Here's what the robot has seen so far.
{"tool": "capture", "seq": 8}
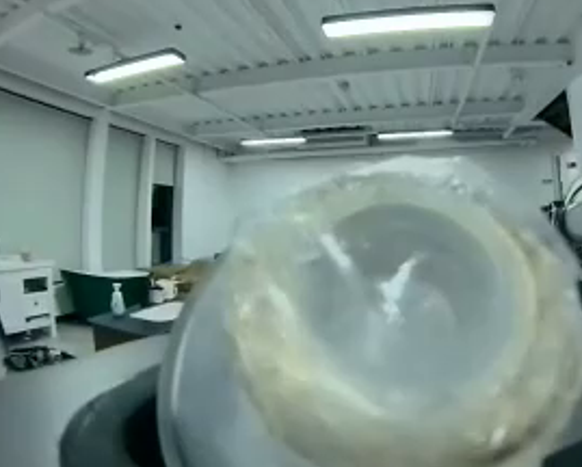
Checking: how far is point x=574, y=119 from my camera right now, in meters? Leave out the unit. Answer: 2.51
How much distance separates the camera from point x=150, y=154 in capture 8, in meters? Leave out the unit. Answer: 5.38
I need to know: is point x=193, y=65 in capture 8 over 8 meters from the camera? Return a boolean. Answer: false
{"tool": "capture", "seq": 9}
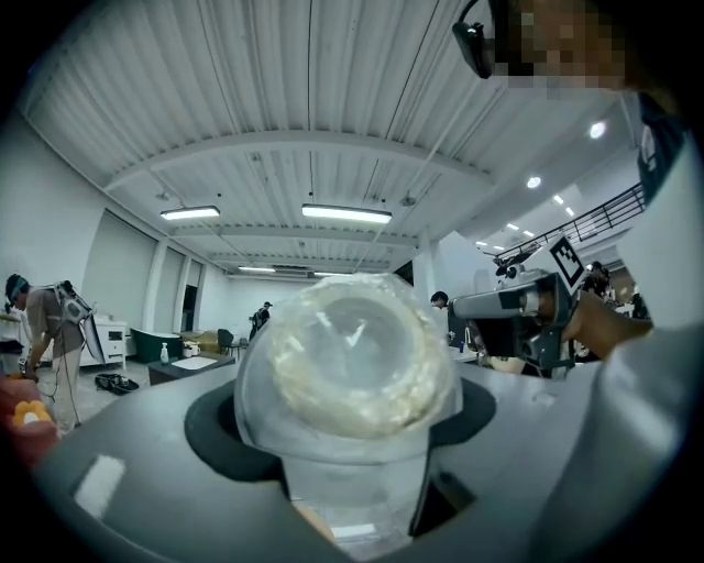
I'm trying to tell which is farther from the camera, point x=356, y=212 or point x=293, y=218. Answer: point x=293, y=218
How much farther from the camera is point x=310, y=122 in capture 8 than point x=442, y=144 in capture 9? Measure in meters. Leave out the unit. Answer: 3.52
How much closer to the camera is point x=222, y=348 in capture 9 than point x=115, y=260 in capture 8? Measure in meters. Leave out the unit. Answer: 1.58
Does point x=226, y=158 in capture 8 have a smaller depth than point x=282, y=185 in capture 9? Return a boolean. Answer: false
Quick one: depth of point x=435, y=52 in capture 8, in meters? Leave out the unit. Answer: 2.66
